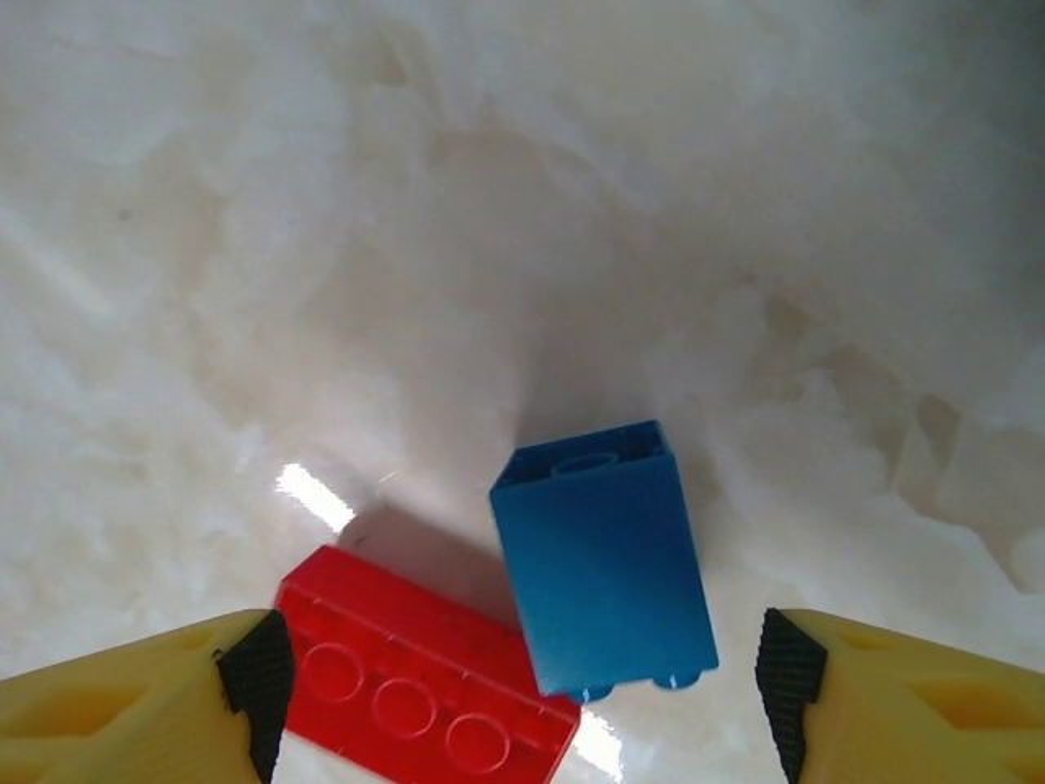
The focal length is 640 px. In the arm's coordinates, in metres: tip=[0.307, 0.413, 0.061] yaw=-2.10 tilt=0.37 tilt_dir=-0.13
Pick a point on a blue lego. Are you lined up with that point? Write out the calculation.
Blue lego: at (604, 557)
Spot straight below the gripper: (540, 595)
Offset right in the picture ≈ 0.011 m
Offset up in the picture ≈ 0.007 m
Picture right, in the arm's axes = (cos(yaw), sin(yaw)) = (cos(-2.10), sin(-2.10)) = (-0.505, -0.863)
Picture up, in the arm's axes = (-sin(yaw), cos(yaw)) = (0.863, -0.505)
Move = offset right × picture right + offset up × picture up = 0.011 × (-0.505, -0.863) + 0.007 × (0.863, -0.505) = (0.000, -0.013) m
Goal = tip + move = (0.307, 0.413) + (0.000, -0.013) = (0.307, 0.400) m
Distance to move = √(0.000² + (-0.013)²) = 0.013 m
Lined up (within 0.02 m)? 0.013 < 0.02, so yes
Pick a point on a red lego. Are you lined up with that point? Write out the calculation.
Red lego: at (426, 688)
Spot straight below the gripper: (540, 595)
Offset right in the picture ≈ -0.023 m
Offset up in the picture ≈ -0.024 m
Picture right, in the arm's axes = (cos(yaw), sin(yaw)) = (cos(-2.10), sin(-2.10)) = (-0.505, -0.863)
Picture up, in the arm's axes = (-sin(yaw), cos(yaw)) = (0.863, -0.505)
Move = offset right × picture right + offset up × picture up = -0.023 × (-0.505, -0.863) + (-0.024) × (0.863, -0.505) = (-0.009, 0.032) m
Goal = tip + move = (0.307, 0.413) + (-0.009, 0.032) = (0.298, 0.445) m
Distance to move = √((-0.009)² + 0.032²) = 0.033 m
Lined up (within 0.02 m)? 0.033 ≥ 0.02, so no
